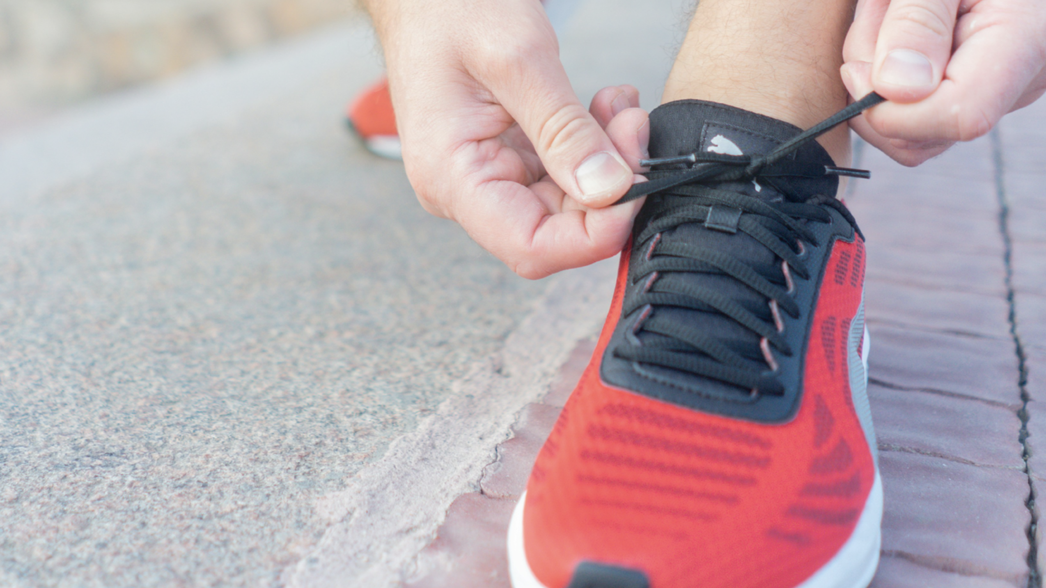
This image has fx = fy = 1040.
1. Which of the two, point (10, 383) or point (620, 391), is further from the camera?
Point (10, 383)
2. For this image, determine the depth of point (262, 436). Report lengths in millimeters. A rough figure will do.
383 mm
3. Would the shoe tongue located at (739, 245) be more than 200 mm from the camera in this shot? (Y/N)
Y
